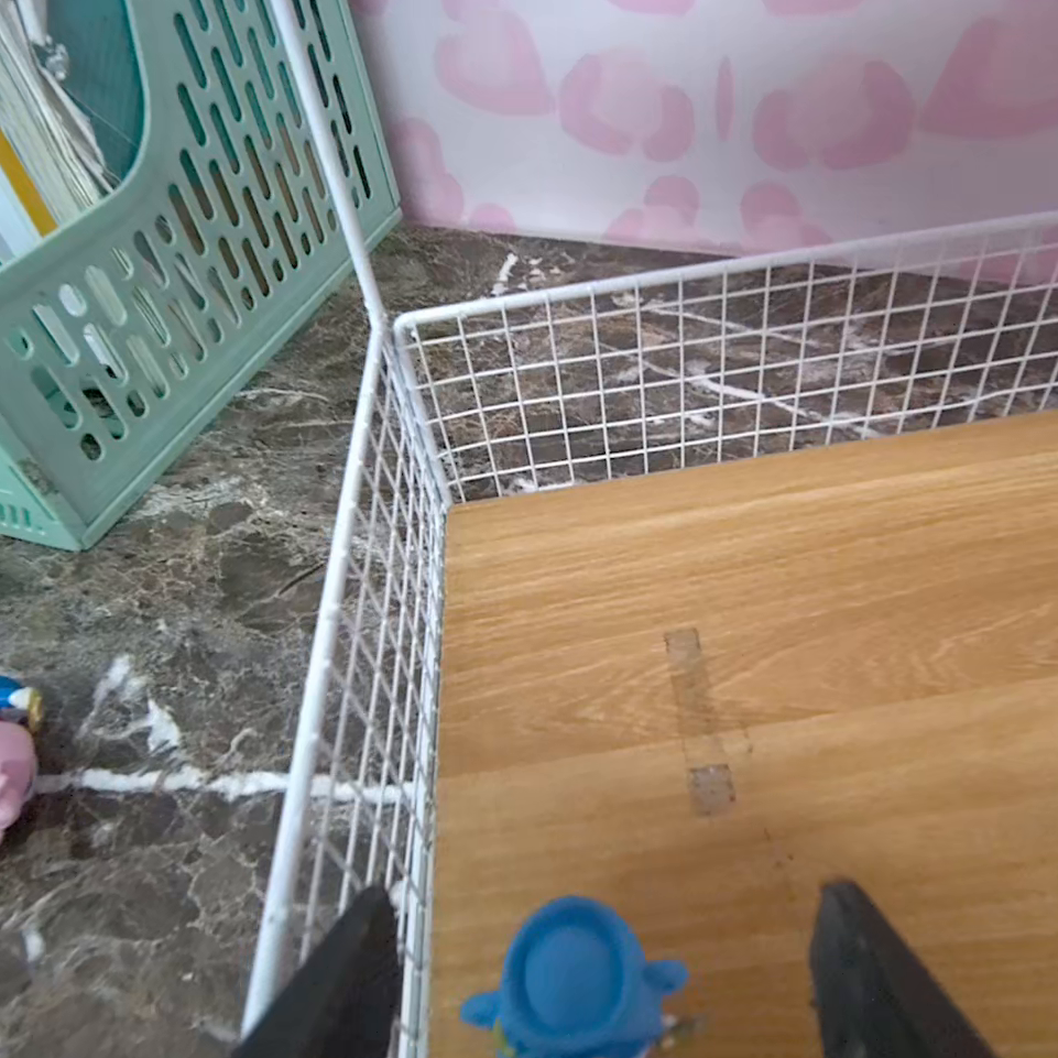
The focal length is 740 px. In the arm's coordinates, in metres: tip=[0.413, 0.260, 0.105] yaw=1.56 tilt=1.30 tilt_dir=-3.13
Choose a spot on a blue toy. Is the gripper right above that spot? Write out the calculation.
Blue toy: pixel (577, 1011)
Going straight down, the gripper lands at: (625, 1014)
Gap right in the image ≈ -0.008 m
Gap up in the image ≈ 0.000 m
Image right, in the arm's axes = (cos(yaw), sin(yaw)) = (cos(1.56), sin(1.56)) = (0.011, 1.000)
Image up, in the arm's axes = (-sin(yaw), cos(yaw)) = (-1.000, 0.011)
Move = gap right · image right + gap up · image up = -0.008 · (0.011, 1.000) + 0.000 · (-1.000, 0.011) = (0.000, -0.008) m
New position = tip + move = (0.413, 0.260) + (0.000, -0.008) = (0.413, 0.252) m
Length of the move = √(0.000² + (-0.008)²) = 0.008 m
Lined up (within 0.02 m)? 0.008 < 0.02, so yes
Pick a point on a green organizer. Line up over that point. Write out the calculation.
Green organizer: pixel (34, 414)
Going straight down, the gripper lands at: (625, 1014)
Gap right in the image ≈ -0.199 m
Gap up in the image ≈ 0.167 m
Image right, in the arm's axes = (cos(yaw), sin(yaw)) = (cos(1.56), sin(1.56)) = (0.011, 1.000)
Image up, in the arm's axes = (-sin(yaw), cos(yaw)) = (-1.000, 0.011)
Move = gap right · image right + gap up · image up = -0.199 · (0.011, 1.000) + 0.167 · (-1.000, 0.011) = (-0.169, -0.197) m
New position = tip + move = (0.413, 0.260) + (-0.169, -0.197) = (0.244, 0.063) m
Length of the move = √((-0.169)² + (-0.197)²) = 0.260 m
Lined up already (within 0.02 m)? 0.260 ≥ 0.02, so no
